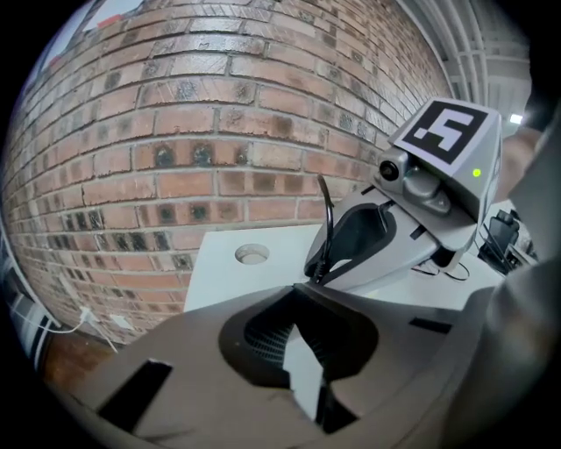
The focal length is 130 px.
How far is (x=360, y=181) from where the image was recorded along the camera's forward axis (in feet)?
1.236

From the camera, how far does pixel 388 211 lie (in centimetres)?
9.6

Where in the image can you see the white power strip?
[121, 322]

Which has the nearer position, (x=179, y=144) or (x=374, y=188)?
(x=374, y=188)

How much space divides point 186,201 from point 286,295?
0.258 meters

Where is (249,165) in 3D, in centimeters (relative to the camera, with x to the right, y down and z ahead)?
(-8.1, -11.0, 24.6)

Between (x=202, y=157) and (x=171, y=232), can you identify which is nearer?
(x=202, y=157)

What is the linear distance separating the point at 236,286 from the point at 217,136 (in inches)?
9.94

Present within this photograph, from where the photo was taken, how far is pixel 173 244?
0.238 metres

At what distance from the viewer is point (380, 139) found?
1.138 feet

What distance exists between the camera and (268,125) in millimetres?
227

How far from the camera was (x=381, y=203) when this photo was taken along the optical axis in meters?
0.102

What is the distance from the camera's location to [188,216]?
0.234 m

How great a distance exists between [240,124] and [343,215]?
241 millimetres

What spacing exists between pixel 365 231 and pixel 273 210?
0.215 m

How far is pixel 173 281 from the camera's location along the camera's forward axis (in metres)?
0.266

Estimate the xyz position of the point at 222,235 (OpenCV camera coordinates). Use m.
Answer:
(-0.141, 0.032, 0.255)

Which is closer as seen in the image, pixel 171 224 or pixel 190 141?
pixel 190 141
